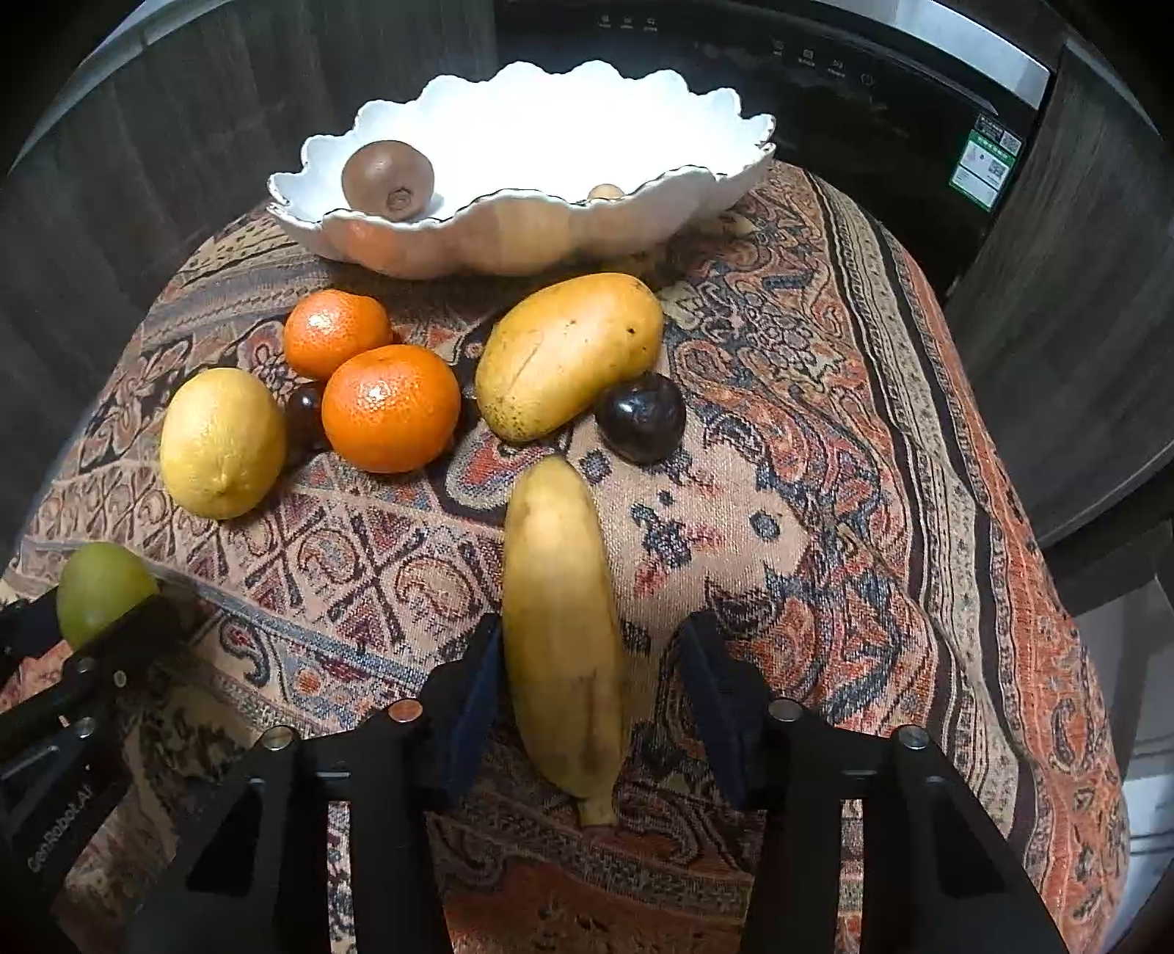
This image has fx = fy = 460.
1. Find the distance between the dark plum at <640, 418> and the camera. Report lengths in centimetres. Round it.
14 centimetres.
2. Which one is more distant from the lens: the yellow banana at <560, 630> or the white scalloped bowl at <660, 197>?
That's the white scalloped bowl.
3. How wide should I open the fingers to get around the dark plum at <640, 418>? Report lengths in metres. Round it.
0.03 metres
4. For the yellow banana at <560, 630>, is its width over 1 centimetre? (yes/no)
yes
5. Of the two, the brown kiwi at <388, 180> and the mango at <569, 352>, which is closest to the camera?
The mango is nearer the lens.
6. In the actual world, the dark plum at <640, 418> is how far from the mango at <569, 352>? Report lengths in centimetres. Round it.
I'd say 3 centimetres.
